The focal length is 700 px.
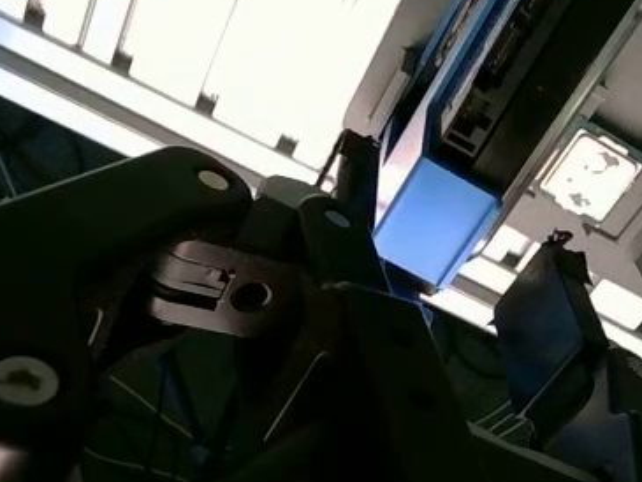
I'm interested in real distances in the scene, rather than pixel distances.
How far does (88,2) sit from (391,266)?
0.689 feet

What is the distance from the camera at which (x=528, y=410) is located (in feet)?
0.40

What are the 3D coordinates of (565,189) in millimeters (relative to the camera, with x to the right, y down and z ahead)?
(104, -22, 288)

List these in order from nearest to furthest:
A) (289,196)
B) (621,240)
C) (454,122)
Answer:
(289,196)
(454,122)
(621,240)

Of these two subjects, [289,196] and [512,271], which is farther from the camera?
[512,271]

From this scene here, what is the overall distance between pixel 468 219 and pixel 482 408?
1307mm

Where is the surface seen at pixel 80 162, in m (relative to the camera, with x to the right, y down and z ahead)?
(-0.415, -0.134, 1.262)

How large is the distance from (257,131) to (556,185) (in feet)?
0.44

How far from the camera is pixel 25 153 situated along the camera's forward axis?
1.27 meters

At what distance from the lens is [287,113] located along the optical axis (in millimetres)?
314

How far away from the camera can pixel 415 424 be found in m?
0.07

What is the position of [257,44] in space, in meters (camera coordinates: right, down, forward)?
(-0.026, -0.083, 0.303)

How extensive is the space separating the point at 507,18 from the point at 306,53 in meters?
0.17

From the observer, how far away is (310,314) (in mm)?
98

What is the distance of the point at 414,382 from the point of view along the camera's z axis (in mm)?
81

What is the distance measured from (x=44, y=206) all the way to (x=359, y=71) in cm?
22.9

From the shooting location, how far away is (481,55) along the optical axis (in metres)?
0.15

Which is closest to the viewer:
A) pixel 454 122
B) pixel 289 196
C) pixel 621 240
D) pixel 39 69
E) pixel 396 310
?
pixel 396 310

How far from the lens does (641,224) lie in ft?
0.96

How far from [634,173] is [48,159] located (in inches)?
45.66

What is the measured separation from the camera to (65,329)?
72 mm

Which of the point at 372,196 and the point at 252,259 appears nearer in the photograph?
the point at 252,259

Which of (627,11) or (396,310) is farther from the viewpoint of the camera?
(627,11)
